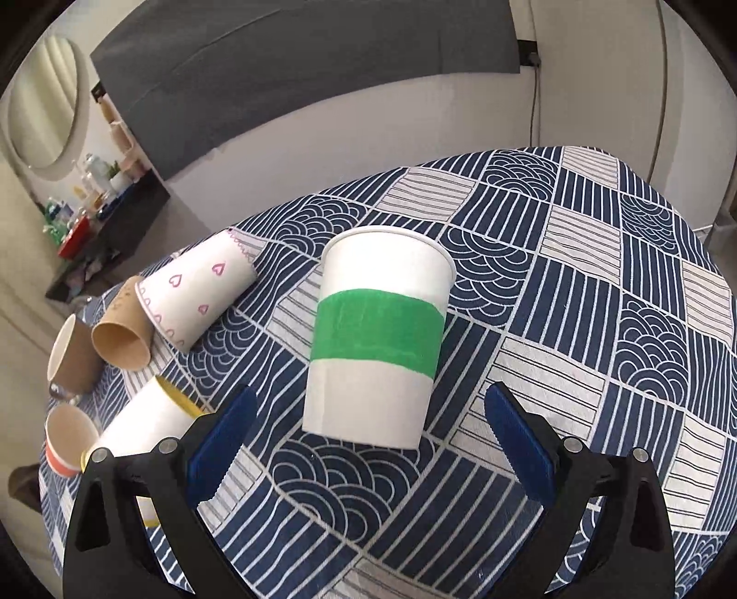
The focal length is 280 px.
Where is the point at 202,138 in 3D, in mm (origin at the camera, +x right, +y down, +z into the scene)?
(-485, -494, 621)

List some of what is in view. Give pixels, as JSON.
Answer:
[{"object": "green band", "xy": [378, 341]}]

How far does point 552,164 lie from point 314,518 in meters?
0.369

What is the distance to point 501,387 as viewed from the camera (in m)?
0.101

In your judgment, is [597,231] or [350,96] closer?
[597,231]

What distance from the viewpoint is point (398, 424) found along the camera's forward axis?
10.1 centimetres

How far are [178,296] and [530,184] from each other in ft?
1.046

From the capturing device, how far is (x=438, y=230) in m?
0.216

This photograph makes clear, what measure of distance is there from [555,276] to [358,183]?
0.212 meters

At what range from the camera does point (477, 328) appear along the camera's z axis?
0.163 metres

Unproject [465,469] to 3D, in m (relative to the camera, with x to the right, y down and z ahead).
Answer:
(0.049, 0.082, 0.120)

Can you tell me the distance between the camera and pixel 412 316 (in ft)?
0.371

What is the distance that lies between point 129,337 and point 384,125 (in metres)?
0.761

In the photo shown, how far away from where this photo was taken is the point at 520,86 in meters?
0.549

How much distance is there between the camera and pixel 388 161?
765 millimetres

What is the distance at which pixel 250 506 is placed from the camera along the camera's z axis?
0.130 metres

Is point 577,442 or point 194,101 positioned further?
point 194,101

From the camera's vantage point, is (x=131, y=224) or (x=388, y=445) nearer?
(x=388, y=445)
